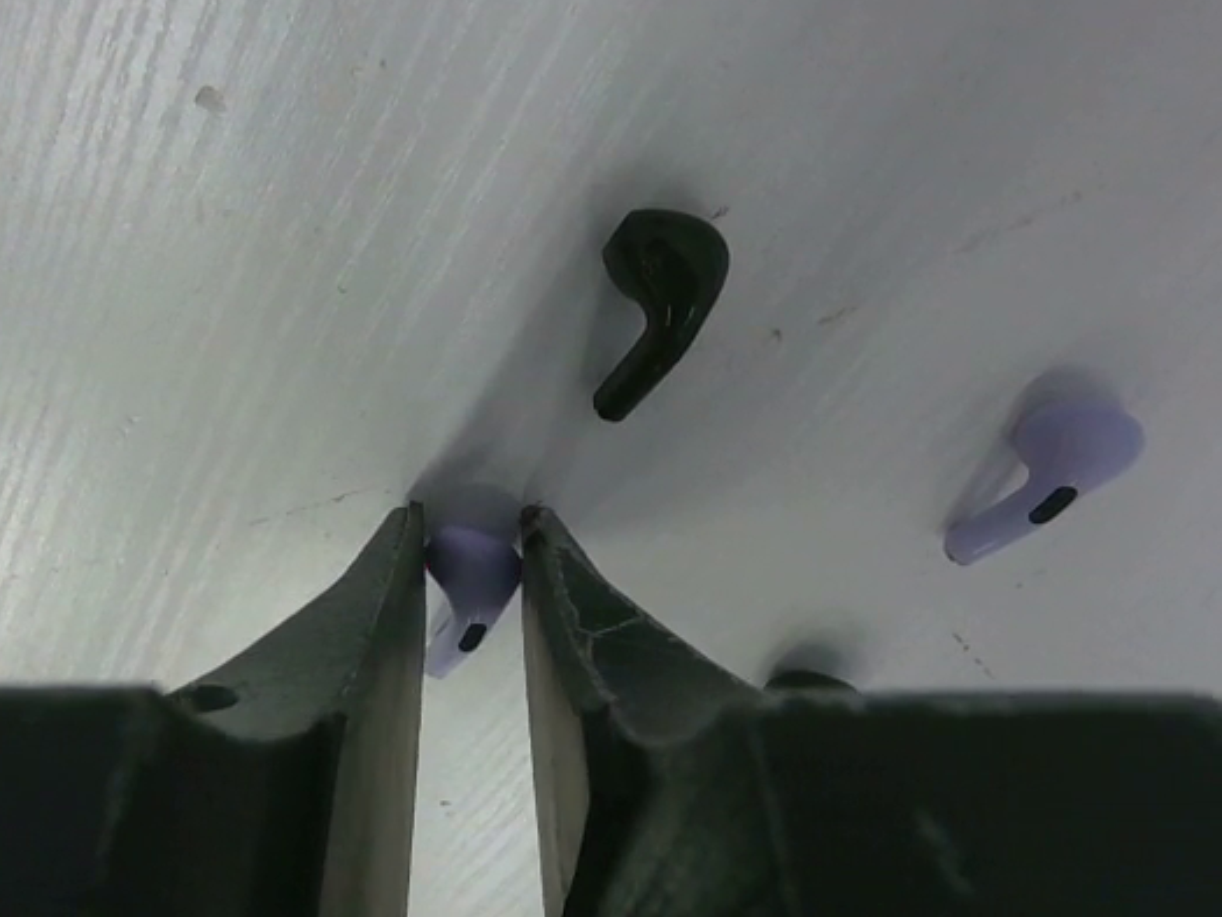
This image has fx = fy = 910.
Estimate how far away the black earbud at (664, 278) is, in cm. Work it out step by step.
Physical size ≈ 2.4 cm
Endpoints: (658, 386), (669, 209)
Apparent size = √((669 - 658)² + (386 - 209)²) = 177 px
Distance from the camera = focal length × physical size / apparent size = 910 × 2.4 / 177 = 12.3 cm
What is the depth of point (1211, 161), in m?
0.118
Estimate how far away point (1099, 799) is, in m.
0.033
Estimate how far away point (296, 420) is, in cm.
14.2
